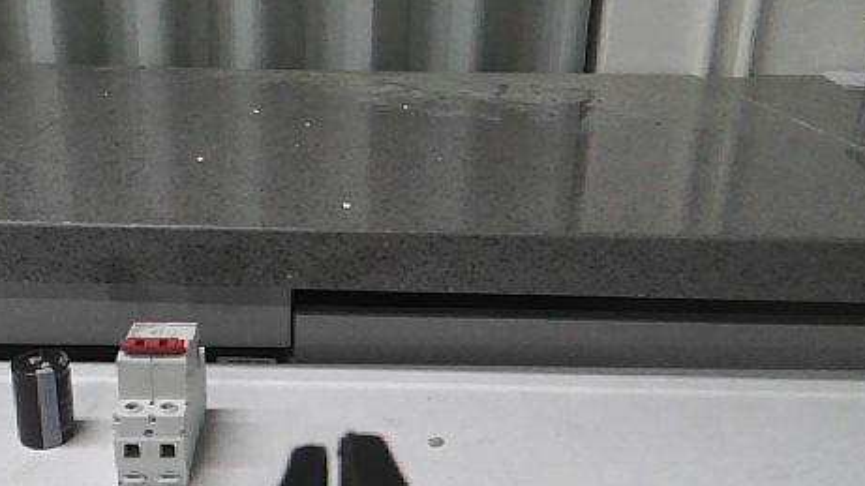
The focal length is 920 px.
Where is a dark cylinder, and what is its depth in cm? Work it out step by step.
Location: (40, 370)
Endpoints: (38, 349), (47, 446)
Span in the image = √((47 − 38)² + (446 − 349)²) = 97 px
Real span ≈ 5.1 cm
Depth = focal length × real span ÷ span in the image = 920 × 5.1 ÷ 97 = 48.4 cm
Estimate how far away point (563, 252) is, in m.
0.548
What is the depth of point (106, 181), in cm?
63.8
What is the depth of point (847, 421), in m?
0.529
